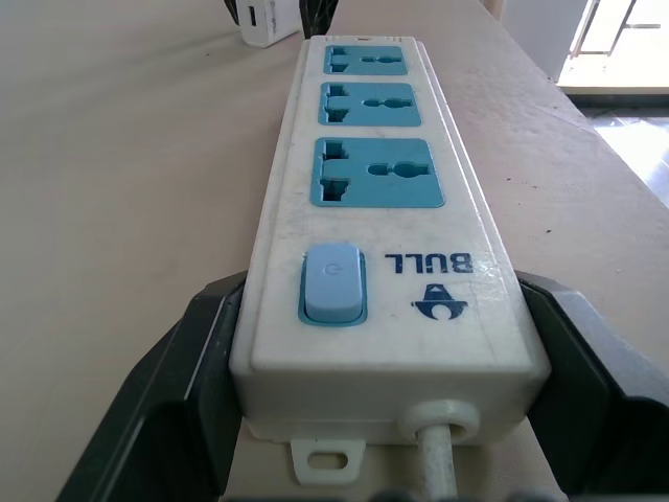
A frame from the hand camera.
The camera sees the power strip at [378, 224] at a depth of 94 millimetres.
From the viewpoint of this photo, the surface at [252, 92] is 215 millimetres away.
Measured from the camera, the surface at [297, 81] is 153 millimetres away.
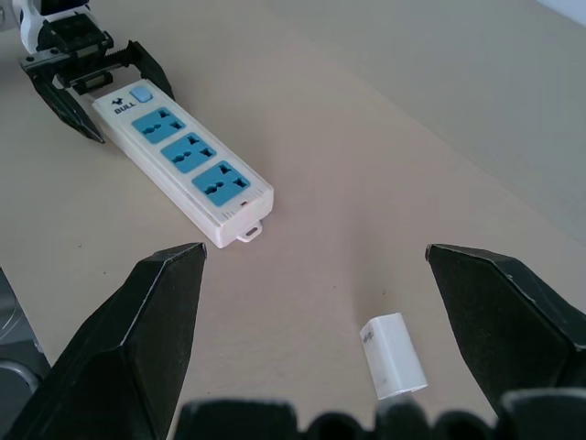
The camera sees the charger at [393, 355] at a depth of 207 millimetres.
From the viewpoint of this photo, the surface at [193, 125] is 280 millimetres away.
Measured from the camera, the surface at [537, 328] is 62 millimetres away.
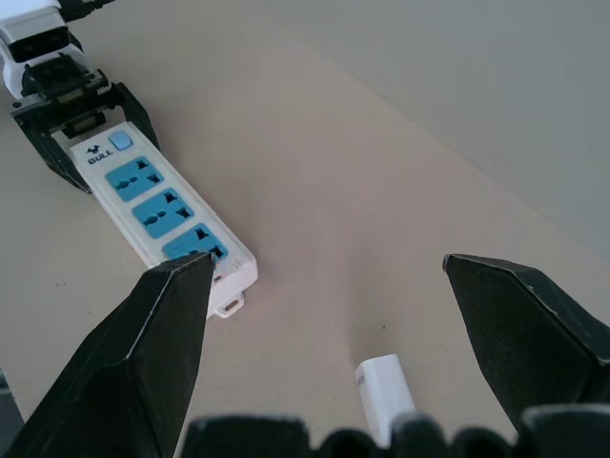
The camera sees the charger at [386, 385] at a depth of 206 millimetres.
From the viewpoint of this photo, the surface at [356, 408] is 226 millimetres away.
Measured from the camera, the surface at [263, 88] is 372 millimetres away.
